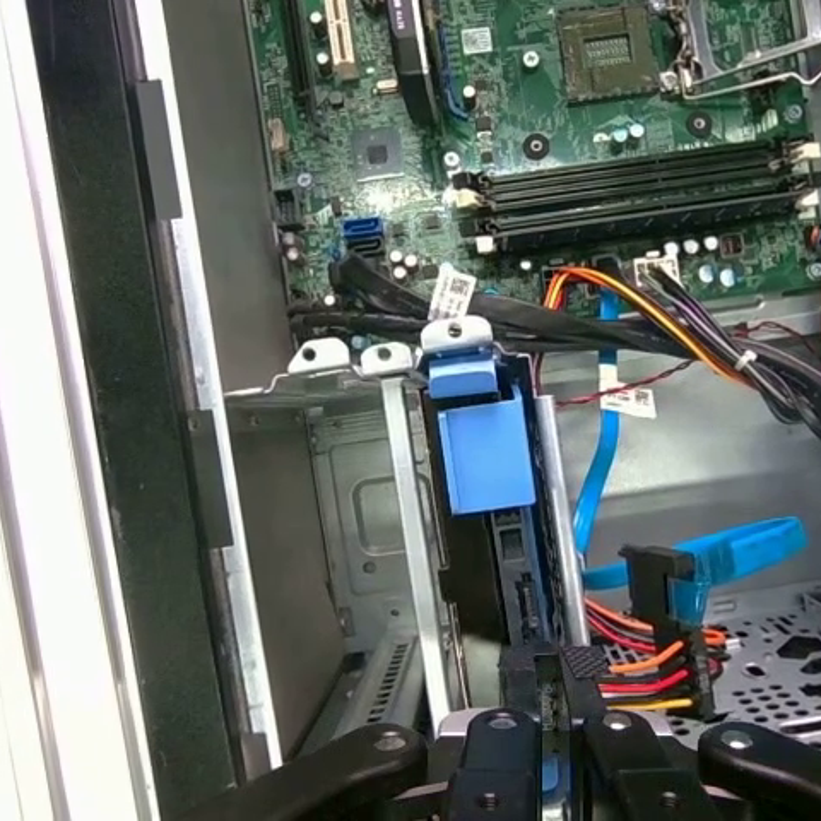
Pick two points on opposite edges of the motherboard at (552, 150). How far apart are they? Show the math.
Actual size ≈ 24.0 cm
Endpoints: (269, 150), (816, 150)
Size in pixels = 816 − 269 = 547 px
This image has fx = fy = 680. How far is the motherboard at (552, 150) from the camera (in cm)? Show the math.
Depth = focal length × actual size ÷ size in pixels = 680 × 24.0 ÷ 547 = 29.8 cm
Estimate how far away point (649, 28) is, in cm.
30.4
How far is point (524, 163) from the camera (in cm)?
30.5
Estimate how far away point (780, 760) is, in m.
0.095
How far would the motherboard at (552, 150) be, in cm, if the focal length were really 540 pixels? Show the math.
Depth = focal length × actual size ÷ size in pixels = 540 × 24.0 ÷ 547 = 23.7 cm
